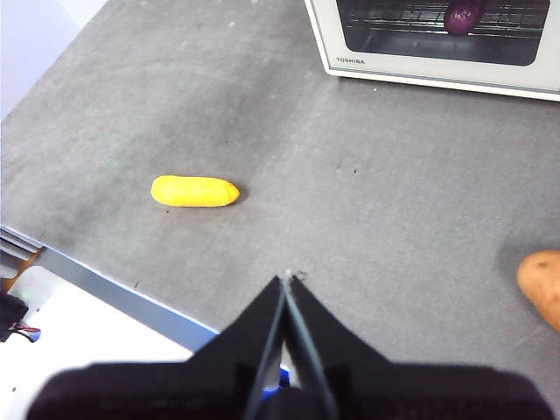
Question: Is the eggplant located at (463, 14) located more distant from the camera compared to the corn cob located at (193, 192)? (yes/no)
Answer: no

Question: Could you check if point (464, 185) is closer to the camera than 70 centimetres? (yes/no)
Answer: yes

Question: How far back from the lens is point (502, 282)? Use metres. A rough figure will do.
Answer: 0.40 metres

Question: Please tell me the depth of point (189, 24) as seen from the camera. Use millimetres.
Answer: 783 millimetres

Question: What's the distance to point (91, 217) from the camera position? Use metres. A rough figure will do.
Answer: 0.61 metres

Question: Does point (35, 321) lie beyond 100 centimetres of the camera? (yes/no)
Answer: no

